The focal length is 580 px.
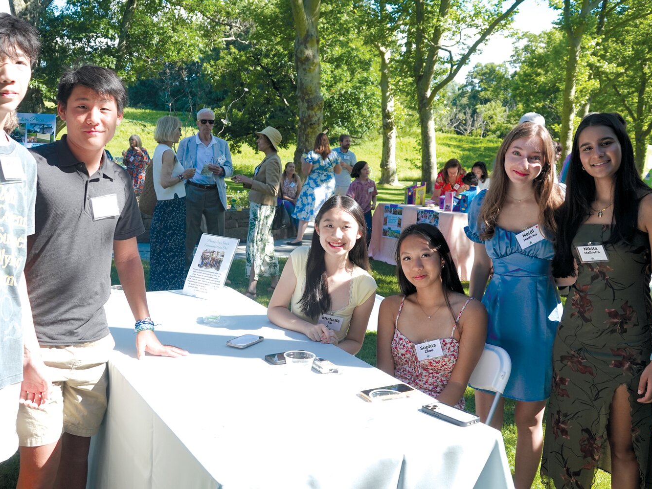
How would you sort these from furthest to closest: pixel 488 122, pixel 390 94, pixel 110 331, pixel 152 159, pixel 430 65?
pixel 488 122, pixel 390 94, pixel 430 65, pixel 152 159, pixel 110 331

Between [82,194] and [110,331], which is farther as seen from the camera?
[110,331]

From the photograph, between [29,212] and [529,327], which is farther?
[529,327]

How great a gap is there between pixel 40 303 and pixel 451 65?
15.7 m

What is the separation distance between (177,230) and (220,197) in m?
0.73

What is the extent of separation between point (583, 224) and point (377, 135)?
3071 cm

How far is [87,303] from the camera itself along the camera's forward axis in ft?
5.83

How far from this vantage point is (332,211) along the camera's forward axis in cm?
252

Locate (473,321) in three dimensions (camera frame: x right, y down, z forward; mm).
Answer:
(556, 289, 2194)

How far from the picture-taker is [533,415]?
7.73ft

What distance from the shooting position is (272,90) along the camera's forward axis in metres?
19.8

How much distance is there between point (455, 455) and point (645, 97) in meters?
24.7

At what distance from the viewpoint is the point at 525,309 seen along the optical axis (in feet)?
7.49

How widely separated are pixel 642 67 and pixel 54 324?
23334mm

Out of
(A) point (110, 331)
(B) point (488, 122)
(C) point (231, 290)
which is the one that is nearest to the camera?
(A) point (110, 331)

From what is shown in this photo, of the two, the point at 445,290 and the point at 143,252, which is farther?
the point at 143,252

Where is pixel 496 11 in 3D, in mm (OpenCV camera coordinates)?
(4364, -5965, 14865)

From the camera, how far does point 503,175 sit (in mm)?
2362

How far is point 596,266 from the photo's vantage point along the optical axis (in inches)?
80.4

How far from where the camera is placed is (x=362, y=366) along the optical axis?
199 centimetres

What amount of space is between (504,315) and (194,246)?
385 cm

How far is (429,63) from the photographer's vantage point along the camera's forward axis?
1615cm

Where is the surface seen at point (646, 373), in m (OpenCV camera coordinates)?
(1.07, 0.43, 1.96)
